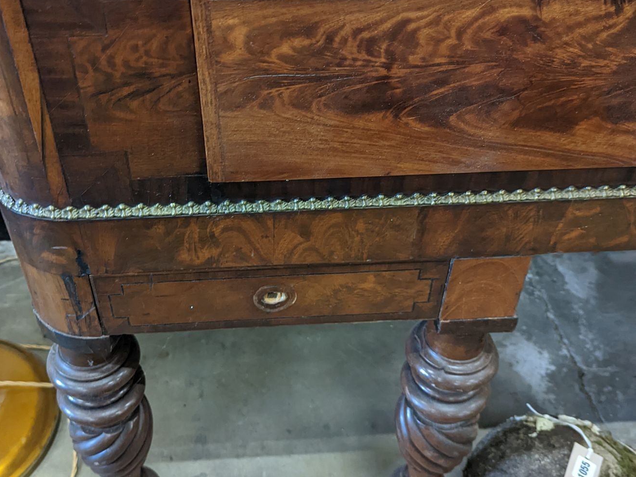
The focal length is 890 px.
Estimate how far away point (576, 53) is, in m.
0.86
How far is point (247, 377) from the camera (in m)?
1.68
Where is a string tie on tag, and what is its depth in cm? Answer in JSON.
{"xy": [566, 424], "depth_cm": 136.4}
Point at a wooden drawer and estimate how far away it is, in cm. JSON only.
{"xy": [267, 296], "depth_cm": 105.2}
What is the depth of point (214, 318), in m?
1.06
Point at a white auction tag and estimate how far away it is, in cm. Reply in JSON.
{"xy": [582, 473], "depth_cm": 129.2}
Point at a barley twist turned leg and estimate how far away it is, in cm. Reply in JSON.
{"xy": [111, 430], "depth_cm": 116.1}
